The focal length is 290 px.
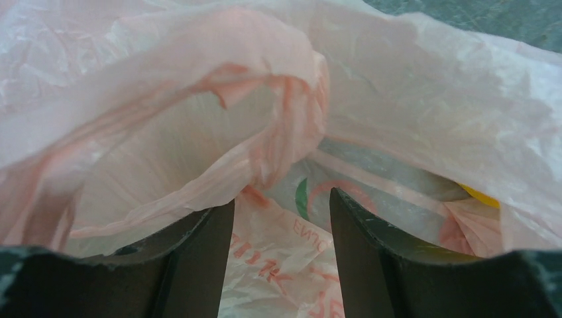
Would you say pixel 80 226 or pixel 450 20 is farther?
pixel 450 20

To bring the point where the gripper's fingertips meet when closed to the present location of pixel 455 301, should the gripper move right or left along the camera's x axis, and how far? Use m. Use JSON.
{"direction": "right", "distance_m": 0.030}

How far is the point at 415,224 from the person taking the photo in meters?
0.232

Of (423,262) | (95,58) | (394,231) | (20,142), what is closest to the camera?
(423,262)

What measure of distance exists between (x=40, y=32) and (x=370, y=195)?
0.301 m

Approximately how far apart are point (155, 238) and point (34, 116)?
8.35 inches

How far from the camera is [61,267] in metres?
0.038

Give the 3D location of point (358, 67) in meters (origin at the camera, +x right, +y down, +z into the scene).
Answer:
(0.059, -0.076, 0.233)

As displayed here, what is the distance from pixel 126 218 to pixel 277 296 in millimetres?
131

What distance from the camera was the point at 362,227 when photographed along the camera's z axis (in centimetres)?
9.3

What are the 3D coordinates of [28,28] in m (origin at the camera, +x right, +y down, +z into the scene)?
(-0.209, -0.107, 0.231)

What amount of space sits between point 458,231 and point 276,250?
0.480ft

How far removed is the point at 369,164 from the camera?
24.0cm

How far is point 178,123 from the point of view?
234 millimetres

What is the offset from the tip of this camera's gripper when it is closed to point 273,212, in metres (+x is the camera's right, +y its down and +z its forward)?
(-0.007, 0.022, 0.070)

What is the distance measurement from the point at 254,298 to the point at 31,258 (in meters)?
0.200

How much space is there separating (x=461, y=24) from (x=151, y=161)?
0.953 ft

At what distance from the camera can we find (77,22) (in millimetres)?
234

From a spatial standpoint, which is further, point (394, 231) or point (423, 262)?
point (394, 231)

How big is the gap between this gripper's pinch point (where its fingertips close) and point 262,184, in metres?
0.072

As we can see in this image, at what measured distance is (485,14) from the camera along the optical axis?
251mm

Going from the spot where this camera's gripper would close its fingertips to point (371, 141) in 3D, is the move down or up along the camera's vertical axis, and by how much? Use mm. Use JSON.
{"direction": "up", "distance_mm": 34}

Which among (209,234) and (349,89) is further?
(349,89)

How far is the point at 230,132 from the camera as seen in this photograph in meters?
0.233

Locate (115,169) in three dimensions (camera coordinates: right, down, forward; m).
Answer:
(-0.136, 0.008, 0.229)

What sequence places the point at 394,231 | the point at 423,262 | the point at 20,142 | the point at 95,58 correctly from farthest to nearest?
the point at 95,58 → the point at 20,142 → the point at 394,231 → the point at 423,262

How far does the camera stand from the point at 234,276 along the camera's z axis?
21.0cm
